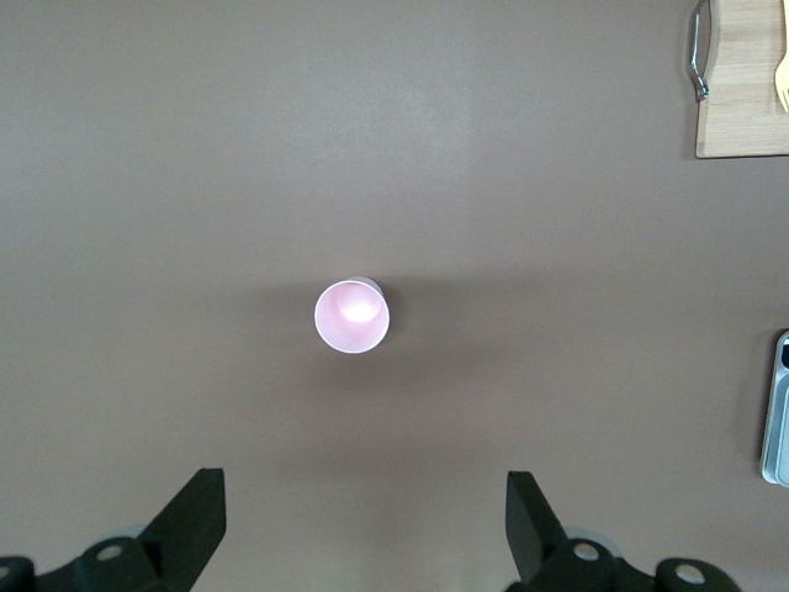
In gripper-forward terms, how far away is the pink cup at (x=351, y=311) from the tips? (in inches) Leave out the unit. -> 15.8
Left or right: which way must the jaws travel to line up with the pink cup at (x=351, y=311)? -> left
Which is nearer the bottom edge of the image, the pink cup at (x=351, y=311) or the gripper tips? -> the gripper tips
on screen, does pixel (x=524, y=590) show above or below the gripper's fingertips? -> below
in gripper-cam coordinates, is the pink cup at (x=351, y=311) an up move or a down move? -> up
